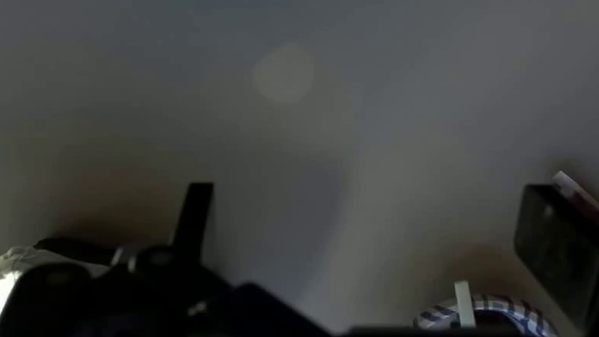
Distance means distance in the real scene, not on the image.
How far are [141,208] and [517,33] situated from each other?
312 mm

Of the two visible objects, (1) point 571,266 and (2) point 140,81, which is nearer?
(1) point 571,266

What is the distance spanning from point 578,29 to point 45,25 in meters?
0.38

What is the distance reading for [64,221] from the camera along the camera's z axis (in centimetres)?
44.1

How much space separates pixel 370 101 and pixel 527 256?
27.4 centimetres

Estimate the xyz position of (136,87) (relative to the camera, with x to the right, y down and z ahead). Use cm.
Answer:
(-12.1, -6.0, 40.9)

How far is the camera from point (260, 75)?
1.353 feet

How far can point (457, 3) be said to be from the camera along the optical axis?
1.330 ft

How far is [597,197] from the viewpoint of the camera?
0.47 metres

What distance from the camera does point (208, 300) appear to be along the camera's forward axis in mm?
96

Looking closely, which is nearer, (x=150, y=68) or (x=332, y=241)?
(x=150, y=68)

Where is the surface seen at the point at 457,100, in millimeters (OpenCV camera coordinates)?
(117, -51, 429)

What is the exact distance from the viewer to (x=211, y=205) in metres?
0.14

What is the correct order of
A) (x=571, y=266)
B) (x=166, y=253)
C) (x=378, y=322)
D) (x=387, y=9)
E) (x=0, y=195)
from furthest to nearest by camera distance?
(x=378, y=322)
(x=0, y=195)
(x=387, y=9)
(x=571, y=266)
(x=166, y=253)

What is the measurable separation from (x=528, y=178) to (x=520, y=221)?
311 millimetres

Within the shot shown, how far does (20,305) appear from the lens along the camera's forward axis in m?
0.10

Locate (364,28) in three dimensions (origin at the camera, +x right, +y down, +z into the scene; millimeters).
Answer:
(46, -100, 406)

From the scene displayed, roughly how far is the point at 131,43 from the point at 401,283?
29.0cm

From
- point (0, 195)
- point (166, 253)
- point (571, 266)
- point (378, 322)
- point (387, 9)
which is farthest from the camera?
point (378, 322)

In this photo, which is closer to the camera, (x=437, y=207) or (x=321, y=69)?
(x=321, y=69)

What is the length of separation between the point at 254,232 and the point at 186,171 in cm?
7.5

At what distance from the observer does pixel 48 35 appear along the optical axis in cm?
39.1

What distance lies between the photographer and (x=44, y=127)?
41.4 centimetres
